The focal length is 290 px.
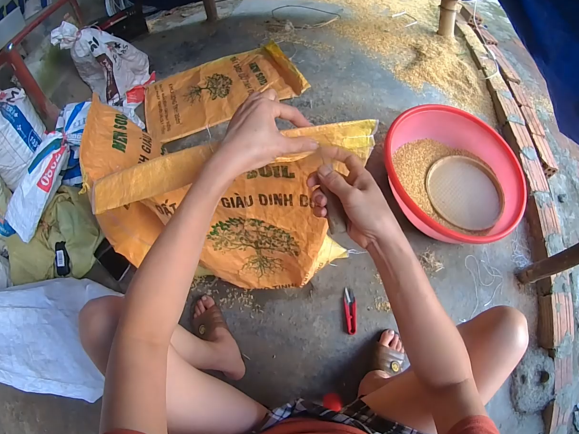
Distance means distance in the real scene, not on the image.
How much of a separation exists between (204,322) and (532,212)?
1081mm

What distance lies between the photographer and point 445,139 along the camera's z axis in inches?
34.82

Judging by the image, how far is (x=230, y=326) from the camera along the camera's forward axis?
2.302ft

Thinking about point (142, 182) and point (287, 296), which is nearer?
point (142, 182)

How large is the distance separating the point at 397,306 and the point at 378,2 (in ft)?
6.264

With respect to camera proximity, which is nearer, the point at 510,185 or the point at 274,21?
the point at 510,185

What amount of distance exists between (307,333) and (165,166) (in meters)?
0.532

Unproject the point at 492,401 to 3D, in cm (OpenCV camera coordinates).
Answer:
(55.5, 51.3, 54.3)

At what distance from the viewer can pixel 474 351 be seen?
29.7 cm

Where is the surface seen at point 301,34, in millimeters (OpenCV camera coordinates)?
(43, -889, 1228)

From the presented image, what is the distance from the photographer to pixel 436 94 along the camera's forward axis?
103.3 centimetres

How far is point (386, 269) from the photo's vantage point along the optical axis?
1.027 ft

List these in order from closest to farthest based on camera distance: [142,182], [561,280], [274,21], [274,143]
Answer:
[274,143]
[142,182]
[561,280]
[274,21]

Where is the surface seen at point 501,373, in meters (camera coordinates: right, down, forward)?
(0.290, 0.216, 0.281)

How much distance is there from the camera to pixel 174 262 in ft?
0.928

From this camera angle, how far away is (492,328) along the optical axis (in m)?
0.303

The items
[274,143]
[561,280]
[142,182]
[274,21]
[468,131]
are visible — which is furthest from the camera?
[274,21]

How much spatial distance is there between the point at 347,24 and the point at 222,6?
848 mm

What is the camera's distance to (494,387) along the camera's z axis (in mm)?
282

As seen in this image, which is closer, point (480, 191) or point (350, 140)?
point (350, 140)

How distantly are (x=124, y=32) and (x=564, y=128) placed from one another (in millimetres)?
2209

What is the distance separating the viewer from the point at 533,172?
0.770 metres

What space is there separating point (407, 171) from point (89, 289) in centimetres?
100.2
